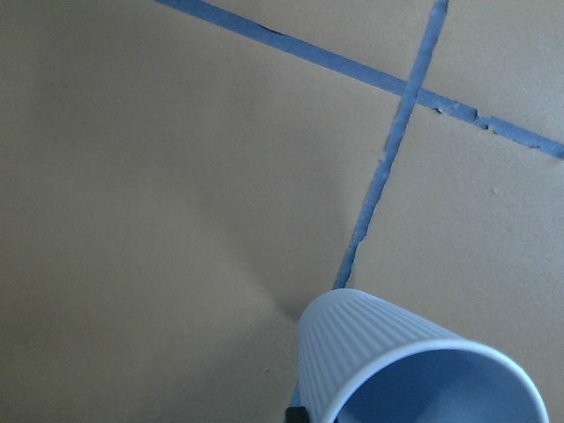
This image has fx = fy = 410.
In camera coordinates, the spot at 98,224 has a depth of 247 mm.
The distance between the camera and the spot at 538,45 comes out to 268 mm.
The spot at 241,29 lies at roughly 243 mm from the camera.
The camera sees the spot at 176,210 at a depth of 252 mm.
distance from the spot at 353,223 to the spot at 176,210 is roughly 113 mm
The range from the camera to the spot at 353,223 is 268 mm.
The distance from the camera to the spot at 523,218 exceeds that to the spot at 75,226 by 39 mm.
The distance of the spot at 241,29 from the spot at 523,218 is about 226 mm.
